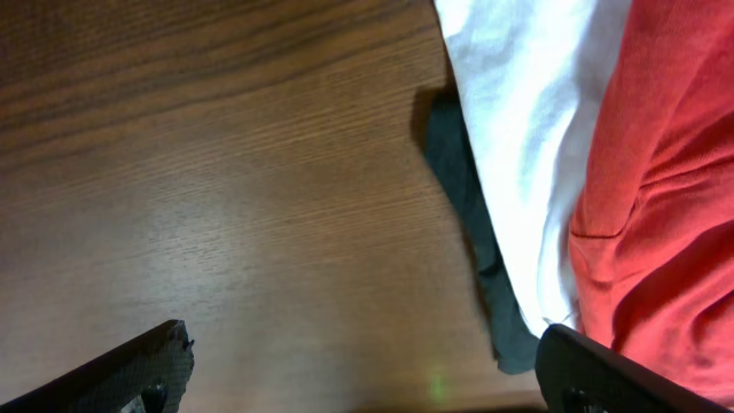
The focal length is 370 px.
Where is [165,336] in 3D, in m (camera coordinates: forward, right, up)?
(0.084, -0.045, -0.030)

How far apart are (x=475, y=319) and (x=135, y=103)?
225 mm

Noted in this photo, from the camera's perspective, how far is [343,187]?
0.187 m

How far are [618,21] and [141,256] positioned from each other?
26.4cm

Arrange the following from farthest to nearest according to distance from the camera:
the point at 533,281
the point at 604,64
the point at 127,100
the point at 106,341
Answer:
1. the point at 106,341
2. the point at 533,281
3. the point at 127,100
4. the point at 604,64

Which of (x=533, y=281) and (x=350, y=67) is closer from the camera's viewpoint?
(x=350, y=67)

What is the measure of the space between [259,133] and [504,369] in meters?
0.228

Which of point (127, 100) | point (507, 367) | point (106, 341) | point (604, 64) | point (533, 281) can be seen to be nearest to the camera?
point (604, 64)

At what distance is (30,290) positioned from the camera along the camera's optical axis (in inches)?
9.90

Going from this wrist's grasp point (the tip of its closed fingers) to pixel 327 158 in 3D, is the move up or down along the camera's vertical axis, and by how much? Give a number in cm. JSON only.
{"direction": "up", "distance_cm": 5.7}

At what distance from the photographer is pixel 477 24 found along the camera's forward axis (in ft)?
0.455

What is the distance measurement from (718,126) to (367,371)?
25.1cm

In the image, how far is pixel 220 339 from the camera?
0.889 ft

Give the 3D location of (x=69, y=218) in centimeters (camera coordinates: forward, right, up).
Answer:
(21.1, -16.8, -0.8)

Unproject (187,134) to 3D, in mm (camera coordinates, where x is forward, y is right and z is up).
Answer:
(175, -83, 33)

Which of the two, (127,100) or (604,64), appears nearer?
(604,64)

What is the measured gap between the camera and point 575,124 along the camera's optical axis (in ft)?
0.510

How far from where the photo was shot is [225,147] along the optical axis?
178 millimetres

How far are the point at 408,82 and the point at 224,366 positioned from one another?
0.851 ft

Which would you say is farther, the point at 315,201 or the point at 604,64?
the point at 315,201

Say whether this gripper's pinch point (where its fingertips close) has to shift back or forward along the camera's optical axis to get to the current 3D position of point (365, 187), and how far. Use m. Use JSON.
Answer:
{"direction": "forward", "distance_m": 0.091}

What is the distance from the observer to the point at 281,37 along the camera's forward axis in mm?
147

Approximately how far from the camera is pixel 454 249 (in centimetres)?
20.7

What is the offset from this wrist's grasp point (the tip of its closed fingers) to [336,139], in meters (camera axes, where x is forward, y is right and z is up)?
(0.077, -0.012, 0.065)

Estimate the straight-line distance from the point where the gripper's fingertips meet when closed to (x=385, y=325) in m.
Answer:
0.162

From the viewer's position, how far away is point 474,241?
0.188 m

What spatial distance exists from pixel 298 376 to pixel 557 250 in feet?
0.709
